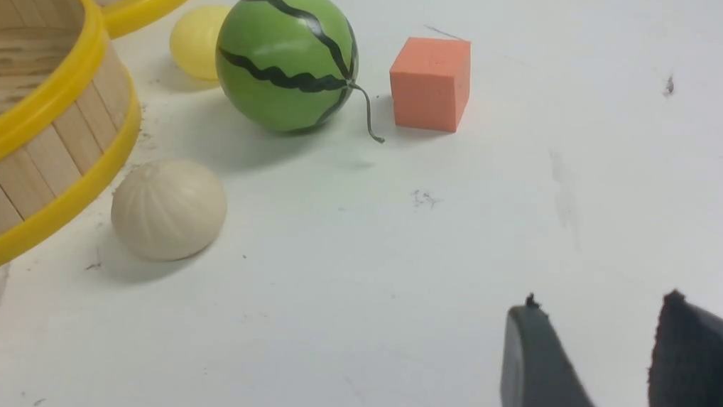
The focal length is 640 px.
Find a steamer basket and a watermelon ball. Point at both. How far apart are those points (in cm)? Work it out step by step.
Steamer basket: at (11, 192), depth ≈ 31.3 cm
Watermelon ball: at (286, 50), depth ≈ 31.8 cm
Gap in the image plane ≈ 15.0 cm
Depth gap = 31.8 − 31.3 = 0.5 cm
Total distance = √(gap in the image plane² + depth gap²) = √(15.0² + 0.5²) = 15.0 cm
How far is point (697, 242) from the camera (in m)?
0.277
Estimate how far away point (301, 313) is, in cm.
28.1
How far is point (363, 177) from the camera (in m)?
0.334
